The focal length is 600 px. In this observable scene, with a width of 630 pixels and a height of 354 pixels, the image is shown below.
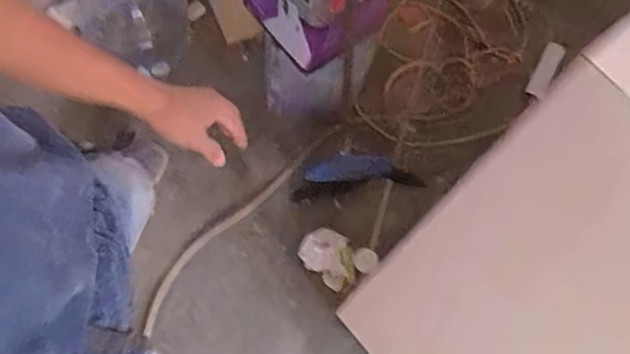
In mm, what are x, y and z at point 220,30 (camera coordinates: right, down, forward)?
(-250, -391, 1588)

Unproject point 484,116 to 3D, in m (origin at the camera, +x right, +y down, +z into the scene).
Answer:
(0.447, -0.160, 1.577)

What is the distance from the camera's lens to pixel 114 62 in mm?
631

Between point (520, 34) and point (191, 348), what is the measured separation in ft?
4.104

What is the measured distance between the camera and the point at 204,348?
4.492ft

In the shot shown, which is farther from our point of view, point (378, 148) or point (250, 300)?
point (378, 148)

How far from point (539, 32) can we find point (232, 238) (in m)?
1.056

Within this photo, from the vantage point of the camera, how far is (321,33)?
42.91 inches

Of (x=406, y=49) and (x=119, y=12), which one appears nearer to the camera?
(x=119, y=12)

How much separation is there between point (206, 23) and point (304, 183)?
50.9 cm

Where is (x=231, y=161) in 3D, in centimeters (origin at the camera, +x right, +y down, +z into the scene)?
(-21.1, -3.8, 150.2)

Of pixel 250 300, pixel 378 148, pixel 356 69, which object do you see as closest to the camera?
pixel 356 69

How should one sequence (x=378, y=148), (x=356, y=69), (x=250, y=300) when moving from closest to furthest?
(x=356, y=69) → (x=250, y=300) → (x=378, y=148)

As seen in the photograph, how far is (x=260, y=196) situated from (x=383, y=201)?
1.015 ft

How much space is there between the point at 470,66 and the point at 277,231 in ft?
2.297

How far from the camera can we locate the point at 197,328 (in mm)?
1383

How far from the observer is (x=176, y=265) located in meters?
1.421

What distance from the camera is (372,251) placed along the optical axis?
1.454 m

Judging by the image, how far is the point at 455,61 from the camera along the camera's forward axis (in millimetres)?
1643

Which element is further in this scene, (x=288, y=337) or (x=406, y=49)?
(x=406, y=49)

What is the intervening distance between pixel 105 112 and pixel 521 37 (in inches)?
47.67

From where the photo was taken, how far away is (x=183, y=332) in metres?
1.374

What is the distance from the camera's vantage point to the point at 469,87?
1617 millimetres
